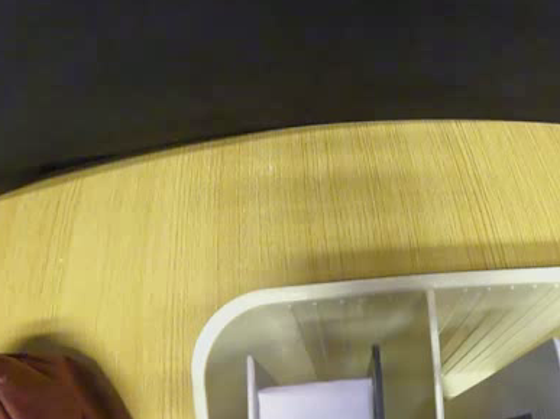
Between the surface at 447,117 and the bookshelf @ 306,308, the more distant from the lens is the surface at 447,117.
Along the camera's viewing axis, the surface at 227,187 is 42 cm out.
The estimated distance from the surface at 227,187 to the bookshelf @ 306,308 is 26 cm.
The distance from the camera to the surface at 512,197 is 38 cm.
